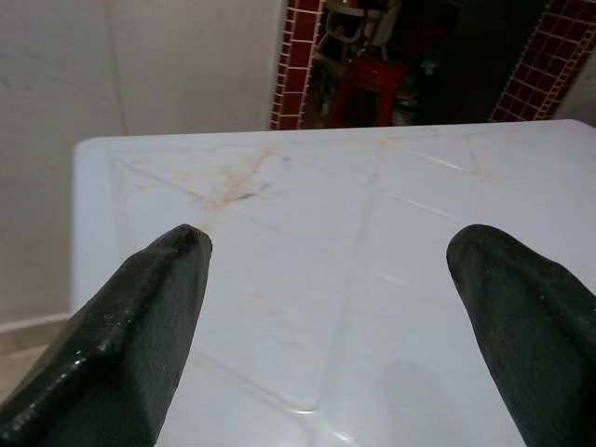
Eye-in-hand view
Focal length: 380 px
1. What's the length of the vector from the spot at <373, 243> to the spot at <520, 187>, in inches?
9.6 in.
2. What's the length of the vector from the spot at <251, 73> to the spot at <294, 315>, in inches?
25.8 in.
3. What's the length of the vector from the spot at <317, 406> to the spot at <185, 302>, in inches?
5.0 in.
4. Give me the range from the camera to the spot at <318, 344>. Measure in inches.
8.3 in.
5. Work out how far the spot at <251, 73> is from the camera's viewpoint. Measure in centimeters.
76.8 cm.
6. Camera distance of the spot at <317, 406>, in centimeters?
18.2 cm.
